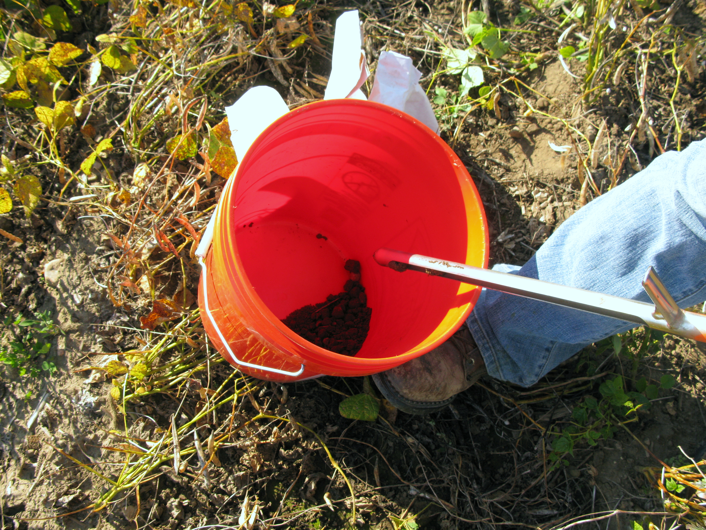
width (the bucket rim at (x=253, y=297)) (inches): 10.5
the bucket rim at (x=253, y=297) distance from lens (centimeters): 49.7
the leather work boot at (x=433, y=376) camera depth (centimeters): 70.6
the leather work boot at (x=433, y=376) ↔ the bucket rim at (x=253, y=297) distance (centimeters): 31.5
